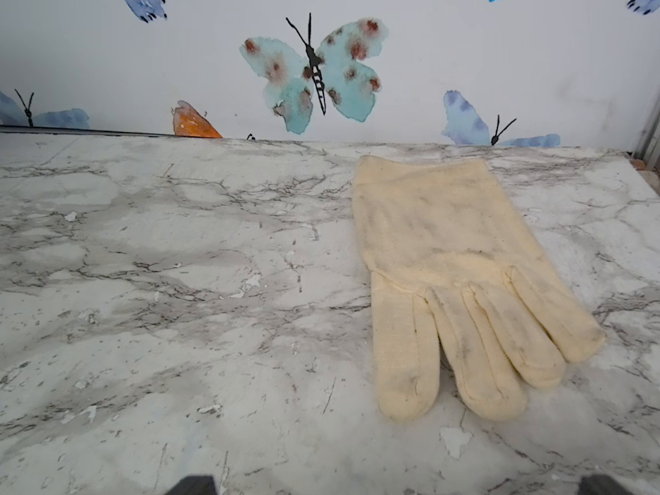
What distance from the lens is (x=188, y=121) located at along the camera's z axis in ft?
1.619

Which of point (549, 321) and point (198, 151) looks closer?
point (549, 321)

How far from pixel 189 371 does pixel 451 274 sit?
16.7 cm

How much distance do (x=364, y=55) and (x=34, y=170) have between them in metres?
0.335

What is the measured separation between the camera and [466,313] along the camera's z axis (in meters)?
0.222

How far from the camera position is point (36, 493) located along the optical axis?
18.4 centimetres

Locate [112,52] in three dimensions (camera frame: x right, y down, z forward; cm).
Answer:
(-22.5, -19.1, 47.0)

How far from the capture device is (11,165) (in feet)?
1.415

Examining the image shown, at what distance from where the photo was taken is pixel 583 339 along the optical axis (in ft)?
0.633

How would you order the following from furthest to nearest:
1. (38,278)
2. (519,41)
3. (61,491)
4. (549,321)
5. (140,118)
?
(140,118) > (519,41) > (38,278) > (549,321) > (61,491)

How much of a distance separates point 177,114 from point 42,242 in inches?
8.58

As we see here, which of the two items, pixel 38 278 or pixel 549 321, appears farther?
pixel 38 278

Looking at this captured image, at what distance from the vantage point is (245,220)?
33.5cm

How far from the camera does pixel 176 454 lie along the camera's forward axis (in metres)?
0.190

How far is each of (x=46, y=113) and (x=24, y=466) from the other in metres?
0.450

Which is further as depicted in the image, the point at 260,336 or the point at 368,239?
the point at 368,239

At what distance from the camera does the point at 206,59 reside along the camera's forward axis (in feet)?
1.478

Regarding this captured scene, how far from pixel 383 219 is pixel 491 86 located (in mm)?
210

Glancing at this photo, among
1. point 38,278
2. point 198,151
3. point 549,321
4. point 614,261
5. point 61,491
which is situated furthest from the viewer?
point 198,151

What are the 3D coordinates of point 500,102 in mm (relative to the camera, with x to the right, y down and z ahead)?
(183, -142, 402)

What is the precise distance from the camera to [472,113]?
16.27 inches

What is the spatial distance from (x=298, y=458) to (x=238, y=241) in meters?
0.174

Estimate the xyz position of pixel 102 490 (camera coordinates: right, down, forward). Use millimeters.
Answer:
(-99, 102, 181)
